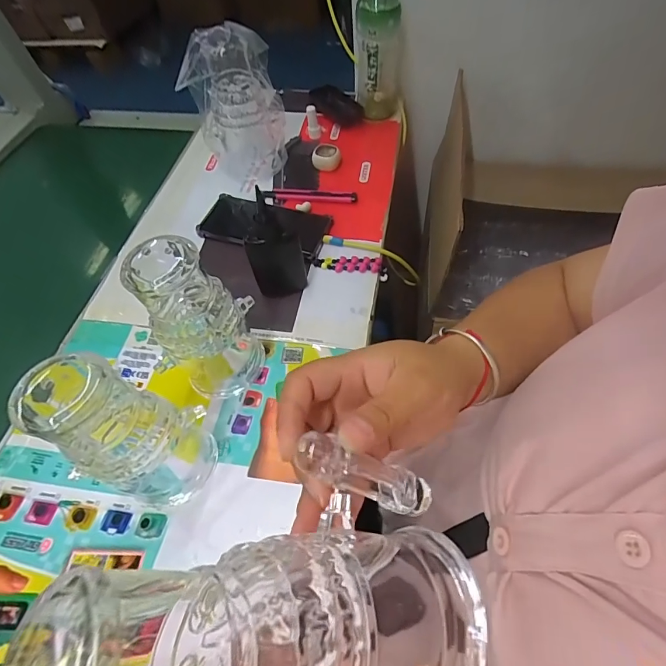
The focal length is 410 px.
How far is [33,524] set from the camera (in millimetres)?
390

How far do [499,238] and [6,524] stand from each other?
2.755 ft

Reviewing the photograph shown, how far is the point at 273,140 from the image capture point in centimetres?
60.3

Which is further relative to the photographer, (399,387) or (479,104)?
(479,104)

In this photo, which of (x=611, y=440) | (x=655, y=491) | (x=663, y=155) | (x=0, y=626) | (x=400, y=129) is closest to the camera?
(x=655, y=491)

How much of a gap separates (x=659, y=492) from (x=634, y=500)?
1.1 cm

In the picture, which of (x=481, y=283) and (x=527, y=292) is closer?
(x=527, y=292)

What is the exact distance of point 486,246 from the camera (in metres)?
0.825

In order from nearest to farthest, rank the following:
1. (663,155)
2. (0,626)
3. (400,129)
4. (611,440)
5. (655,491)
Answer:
(655,491)
(611,440)
(0,626)
(400,129)
(663,155)

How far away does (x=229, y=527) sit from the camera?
1.238ft

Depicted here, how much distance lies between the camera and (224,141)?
1.851ft

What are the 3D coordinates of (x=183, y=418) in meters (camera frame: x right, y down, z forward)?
(-0.119, 0.067, 0.349)

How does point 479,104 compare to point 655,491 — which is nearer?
point 655,491

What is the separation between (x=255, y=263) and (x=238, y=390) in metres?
0.138

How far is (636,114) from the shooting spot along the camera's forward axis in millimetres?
657

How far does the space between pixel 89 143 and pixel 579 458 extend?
95.7 centimetres

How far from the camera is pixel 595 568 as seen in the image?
197 mm

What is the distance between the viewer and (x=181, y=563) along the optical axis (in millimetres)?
363

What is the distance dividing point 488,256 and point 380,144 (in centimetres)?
33.8

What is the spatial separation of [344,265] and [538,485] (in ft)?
1.104

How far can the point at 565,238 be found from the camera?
790 millimetres

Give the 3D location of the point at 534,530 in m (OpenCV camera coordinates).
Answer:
(0.112, 0.108, 0.229)

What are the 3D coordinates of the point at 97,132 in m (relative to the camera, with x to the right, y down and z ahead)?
(-0.451, -0.388, 0.807)
